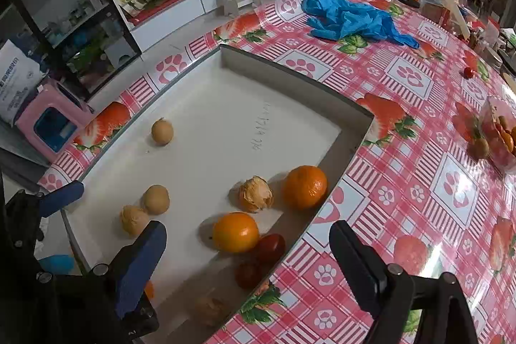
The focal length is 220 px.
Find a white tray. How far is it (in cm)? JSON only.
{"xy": [243, 115], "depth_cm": 23.9}
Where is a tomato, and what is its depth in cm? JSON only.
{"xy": [269, 250], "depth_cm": 15.7}
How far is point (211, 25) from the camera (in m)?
1.337
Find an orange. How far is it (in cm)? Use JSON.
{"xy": [305, 183], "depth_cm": 16.4}
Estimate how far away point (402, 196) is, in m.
0.176
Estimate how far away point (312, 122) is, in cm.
22.3
